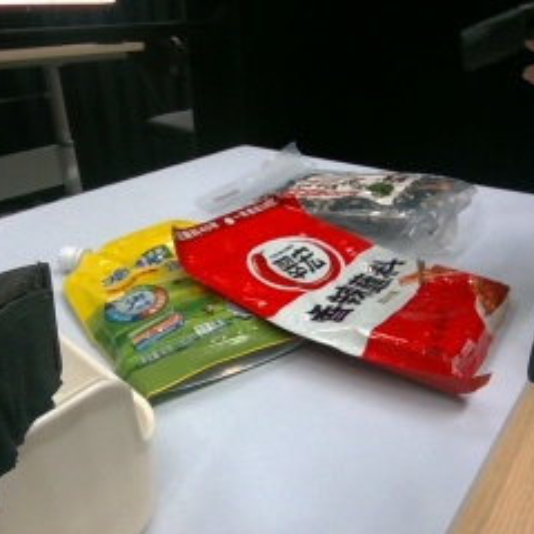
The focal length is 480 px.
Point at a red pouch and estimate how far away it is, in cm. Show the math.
Position in the image: (408, 317)
Opposite edges: (196, 226), (489, 345)
Size in the image = √((489 − 196)² + (345 − 226)²) = 316 px
True size ≈ 21.1 cm
Depth = focal length × true size / size in the image = 480 × 21.1 / 316 = 32.1 cm
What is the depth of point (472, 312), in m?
0.293
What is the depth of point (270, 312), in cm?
29.8
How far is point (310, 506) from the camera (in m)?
0.205
